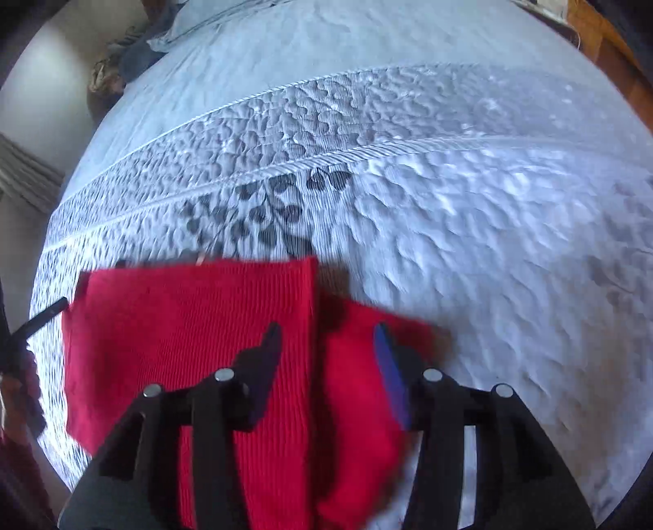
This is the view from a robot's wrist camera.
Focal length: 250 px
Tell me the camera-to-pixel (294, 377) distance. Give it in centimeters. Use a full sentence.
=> From where the picture was taken, pixel (294, 377) is about 14.5 cm away.
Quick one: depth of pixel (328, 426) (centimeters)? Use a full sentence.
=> In camera coordinates, pixel (328, 426) has a depth of 13.1 cm.
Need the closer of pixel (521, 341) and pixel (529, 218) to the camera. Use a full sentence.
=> Looking at pixel (521, 341) and pixel (529, 218), the camera sits closer to pixel (521, 341).
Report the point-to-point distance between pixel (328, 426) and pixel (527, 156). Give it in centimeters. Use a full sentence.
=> The segment joining pixel (328, 426) and pixel (527, 156) has a length of 26.0 cm.
